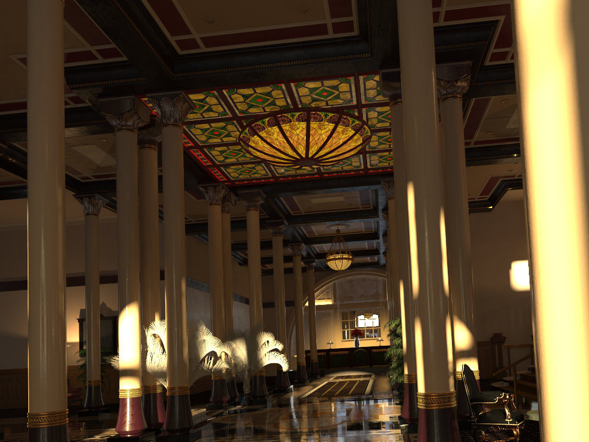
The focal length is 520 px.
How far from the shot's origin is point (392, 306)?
17.0 m

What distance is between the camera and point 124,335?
8819 millimetres

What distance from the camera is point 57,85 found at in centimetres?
612

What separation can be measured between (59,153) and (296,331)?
16514 mm

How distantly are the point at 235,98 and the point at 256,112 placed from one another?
68 centimetres

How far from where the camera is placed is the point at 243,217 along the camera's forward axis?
62.4ft

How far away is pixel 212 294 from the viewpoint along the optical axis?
13.7 metres

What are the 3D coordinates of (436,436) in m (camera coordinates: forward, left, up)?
(4.47, -1.32, -1.96)

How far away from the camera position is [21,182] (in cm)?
1474

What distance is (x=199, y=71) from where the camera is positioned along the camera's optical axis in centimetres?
913

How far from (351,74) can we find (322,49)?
104cm

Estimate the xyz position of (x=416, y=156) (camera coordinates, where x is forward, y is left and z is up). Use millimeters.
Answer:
(5159, -1179, 615)

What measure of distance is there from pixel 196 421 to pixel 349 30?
798cm

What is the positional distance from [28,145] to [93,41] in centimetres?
341

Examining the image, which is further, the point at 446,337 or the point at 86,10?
the point at 86,10

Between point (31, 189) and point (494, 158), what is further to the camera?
point (494, 158)

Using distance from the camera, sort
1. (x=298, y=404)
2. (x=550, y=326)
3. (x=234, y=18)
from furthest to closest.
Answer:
(x=298, y=404) → (x=234, y=18) → (x=550, y=326)

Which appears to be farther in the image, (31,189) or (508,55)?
(508,55)

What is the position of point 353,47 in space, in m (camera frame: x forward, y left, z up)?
(8.75, -0.91, 2.68)

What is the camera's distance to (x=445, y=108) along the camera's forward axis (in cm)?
883

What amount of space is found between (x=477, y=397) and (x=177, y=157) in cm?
632

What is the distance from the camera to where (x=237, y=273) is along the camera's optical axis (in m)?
26.5

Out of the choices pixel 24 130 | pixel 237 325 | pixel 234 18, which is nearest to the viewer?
pixel 234 18
